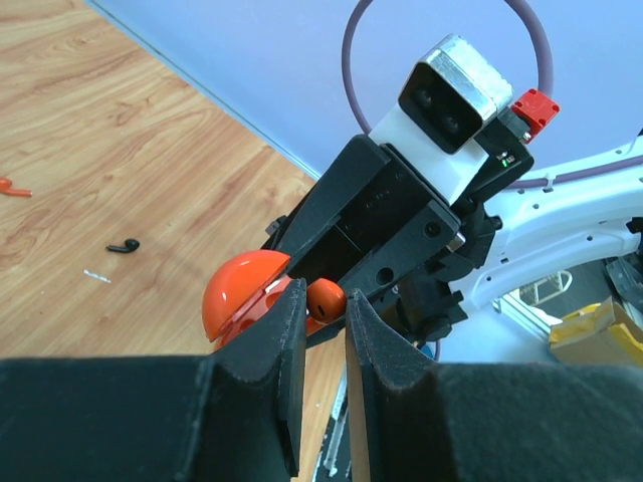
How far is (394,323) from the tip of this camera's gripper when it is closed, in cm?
38.7

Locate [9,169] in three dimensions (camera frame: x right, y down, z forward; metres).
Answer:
(-0.330, -0.078, 0.402)

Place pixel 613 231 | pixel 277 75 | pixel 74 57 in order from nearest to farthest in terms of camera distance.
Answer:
pixel 613 231 < pixel 74 57 < pixel 277 75

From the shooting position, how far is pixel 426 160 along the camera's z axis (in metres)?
0.20

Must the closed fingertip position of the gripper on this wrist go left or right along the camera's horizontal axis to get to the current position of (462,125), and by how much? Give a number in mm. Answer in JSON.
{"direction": "right", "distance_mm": 63}

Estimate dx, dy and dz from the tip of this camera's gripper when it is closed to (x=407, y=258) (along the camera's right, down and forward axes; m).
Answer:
(0.040, -0.012, 0.045)

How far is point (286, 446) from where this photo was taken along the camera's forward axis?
75 millimetres

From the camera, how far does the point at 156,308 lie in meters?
0.41

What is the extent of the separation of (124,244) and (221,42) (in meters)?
0.45

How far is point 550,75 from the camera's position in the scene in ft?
0.68

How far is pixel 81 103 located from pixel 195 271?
27.2 cm

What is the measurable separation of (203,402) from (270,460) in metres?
0.04

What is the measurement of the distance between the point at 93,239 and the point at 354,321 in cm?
40.0

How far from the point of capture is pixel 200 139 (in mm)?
593

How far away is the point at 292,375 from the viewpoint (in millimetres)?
79

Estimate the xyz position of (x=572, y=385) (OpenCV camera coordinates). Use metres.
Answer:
(0.021, 0.012, 0.033)

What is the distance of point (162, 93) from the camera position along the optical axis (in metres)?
0.60

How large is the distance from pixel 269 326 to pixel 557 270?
43.1cm

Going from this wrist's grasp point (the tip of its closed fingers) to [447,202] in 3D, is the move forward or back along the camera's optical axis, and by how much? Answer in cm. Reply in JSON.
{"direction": "forward", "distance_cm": 6.1}

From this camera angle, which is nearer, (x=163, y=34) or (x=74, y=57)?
(x=74, y=57)

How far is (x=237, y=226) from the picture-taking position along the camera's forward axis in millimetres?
536

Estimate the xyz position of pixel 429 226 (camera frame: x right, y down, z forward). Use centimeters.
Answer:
(5.0, -0.9, 19.4)

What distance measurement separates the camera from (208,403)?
0.122ft

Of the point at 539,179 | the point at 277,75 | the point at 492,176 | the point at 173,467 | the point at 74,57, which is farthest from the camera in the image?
the point at 277,75

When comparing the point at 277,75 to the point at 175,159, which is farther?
the point at 277,75

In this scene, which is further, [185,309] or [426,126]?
[185,309]

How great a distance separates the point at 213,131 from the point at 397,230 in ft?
1.63
